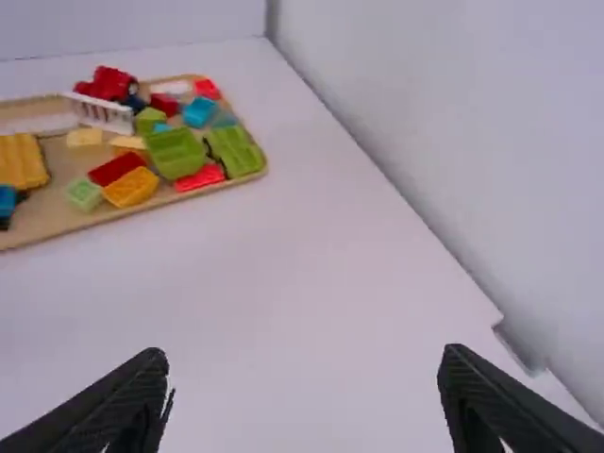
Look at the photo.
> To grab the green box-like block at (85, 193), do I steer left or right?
left
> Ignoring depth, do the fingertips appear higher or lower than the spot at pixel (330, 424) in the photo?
higher
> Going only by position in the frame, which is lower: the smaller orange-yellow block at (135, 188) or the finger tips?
the finger tips
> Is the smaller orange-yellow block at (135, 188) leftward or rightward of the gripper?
left
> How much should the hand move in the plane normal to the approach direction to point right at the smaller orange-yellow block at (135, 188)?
left 0.210 m, then down 0.079 m
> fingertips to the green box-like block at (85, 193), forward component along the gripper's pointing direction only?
0.344 m
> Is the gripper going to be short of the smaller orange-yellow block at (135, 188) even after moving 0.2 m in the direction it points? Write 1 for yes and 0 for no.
1
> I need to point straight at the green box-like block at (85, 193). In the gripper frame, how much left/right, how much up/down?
left 0.263 m, then down 0.079 m
